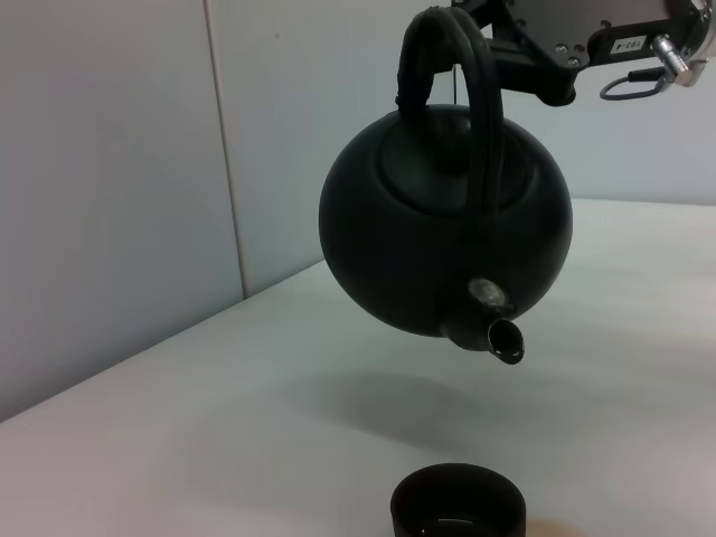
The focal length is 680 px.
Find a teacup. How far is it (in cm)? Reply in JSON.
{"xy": [457, 506], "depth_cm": 28.5}
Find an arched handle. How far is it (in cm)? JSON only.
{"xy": [484, 101], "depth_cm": 24.5}
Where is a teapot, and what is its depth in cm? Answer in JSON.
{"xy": [442, 241], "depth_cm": 27.7}
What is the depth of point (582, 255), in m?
0.611
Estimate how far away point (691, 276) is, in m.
0.537
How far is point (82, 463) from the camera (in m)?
0.365
